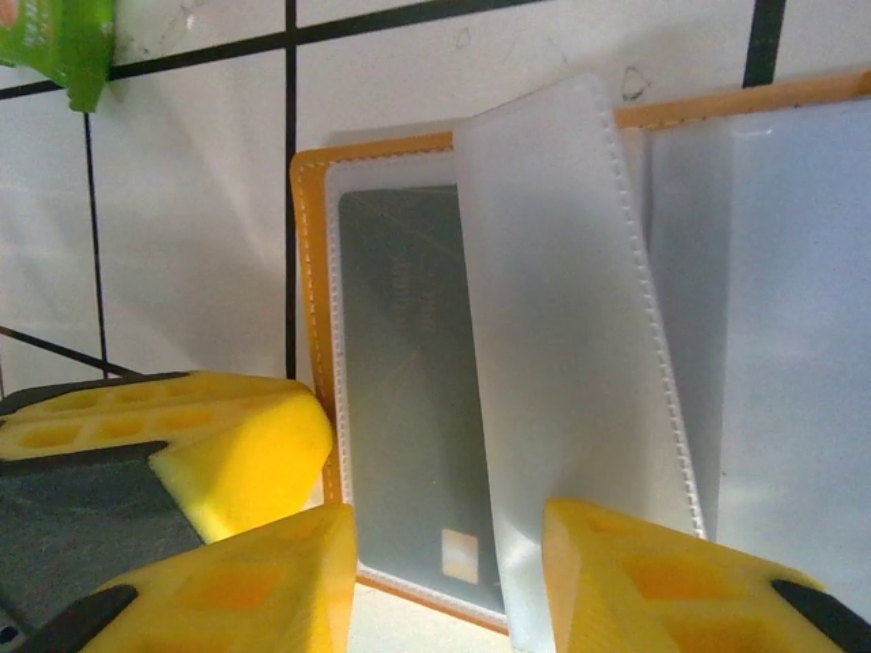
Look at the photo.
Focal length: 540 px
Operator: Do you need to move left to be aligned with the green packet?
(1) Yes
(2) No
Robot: 1
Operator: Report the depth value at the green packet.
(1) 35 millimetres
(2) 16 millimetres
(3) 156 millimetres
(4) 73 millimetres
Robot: 3
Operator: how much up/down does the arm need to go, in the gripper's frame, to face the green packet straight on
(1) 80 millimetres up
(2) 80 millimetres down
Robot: 1
